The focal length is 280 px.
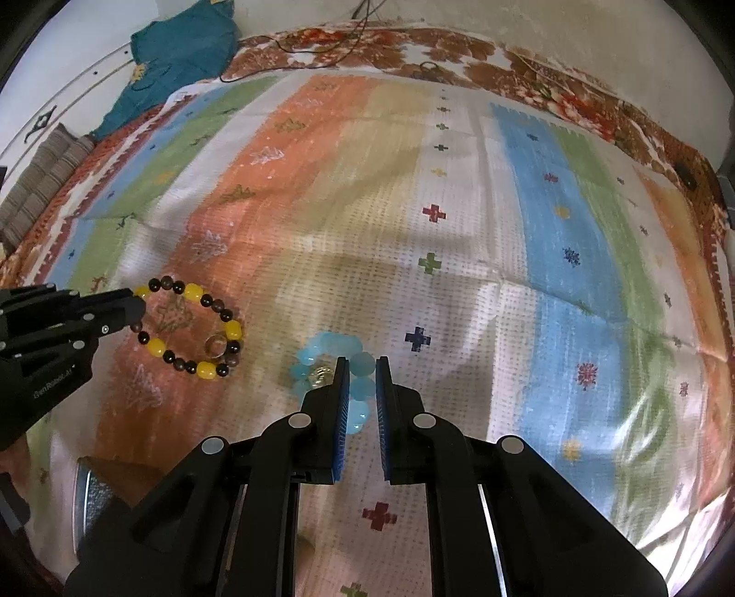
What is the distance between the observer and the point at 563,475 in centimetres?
13.2

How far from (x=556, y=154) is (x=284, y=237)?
15.31 inches

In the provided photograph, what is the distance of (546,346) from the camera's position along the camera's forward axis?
0.17 metres

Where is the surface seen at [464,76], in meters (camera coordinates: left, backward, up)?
(-0.199, -0.416, 0.458)

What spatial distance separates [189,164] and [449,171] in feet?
1.03

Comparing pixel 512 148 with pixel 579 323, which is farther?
pixel 512 148

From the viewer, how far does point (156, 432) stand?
0.15 meters

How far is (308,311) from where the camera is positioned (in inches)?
7.57

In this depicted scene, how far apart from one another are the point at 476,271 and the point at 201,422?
22.4 centimetres

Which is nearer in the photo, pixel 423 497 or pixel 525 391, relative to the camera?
pixel 423 497

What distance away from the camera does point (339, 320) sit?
0.19 meters

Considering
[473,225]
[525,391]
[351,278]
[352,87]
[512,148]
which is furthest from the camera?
[352,87]

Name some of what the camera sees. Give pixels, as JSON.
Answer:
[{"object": "blue bracelet", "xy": [331, 345]}]

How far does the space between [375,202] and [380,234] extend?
1.46 inches

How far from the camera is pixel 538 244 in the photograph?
21.7 cm

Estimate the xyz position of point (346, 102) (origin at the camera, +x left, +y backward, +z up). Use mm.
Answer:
(30, -335, 286)

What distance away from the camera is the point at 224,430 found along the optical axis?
6.09 inches

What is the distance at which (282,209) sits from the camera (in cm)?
23.5
